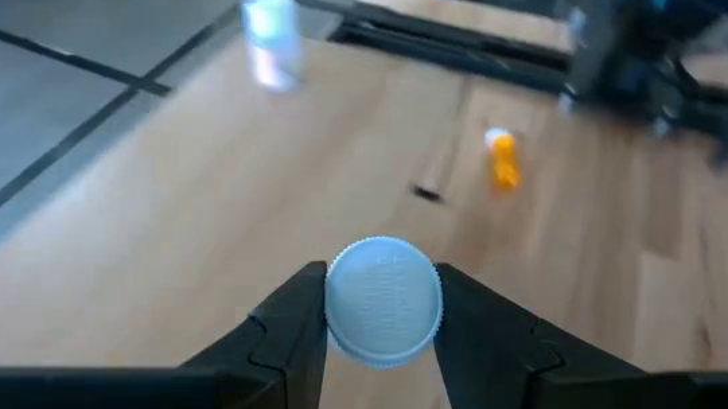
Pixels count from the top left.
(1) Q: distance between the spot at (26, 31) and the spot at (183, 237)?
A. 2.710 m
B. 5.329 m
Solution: A. 2.710 m
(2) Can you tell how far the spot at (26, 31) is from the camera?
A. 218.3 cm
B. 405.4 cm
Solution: A. 218.3 cm
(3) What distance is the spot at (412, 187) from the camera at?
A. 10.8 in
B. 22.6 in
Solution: A. 10.8 in
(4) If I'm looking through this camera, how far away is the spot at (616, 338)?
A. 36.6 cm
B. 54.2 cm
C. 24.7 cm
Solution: A. 36.6 cm
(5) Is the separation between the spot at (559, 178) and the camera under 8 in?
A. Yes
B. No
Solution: B. No
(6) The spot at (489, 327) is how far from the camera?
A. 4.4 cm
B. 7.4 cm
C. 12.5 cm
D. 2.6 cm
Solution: B. 7.4 cm
